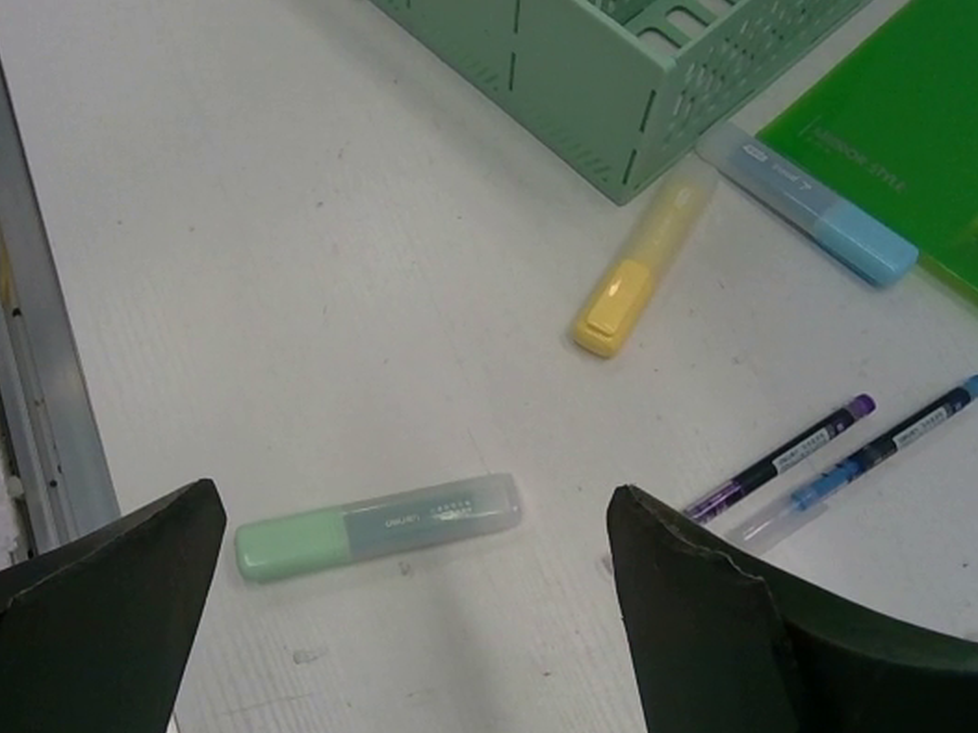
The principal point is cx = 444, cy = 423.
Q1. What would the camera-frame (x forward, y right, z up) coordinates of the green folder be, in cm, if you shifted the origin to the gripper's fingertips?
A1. (22.3, 26.7, 16.6)

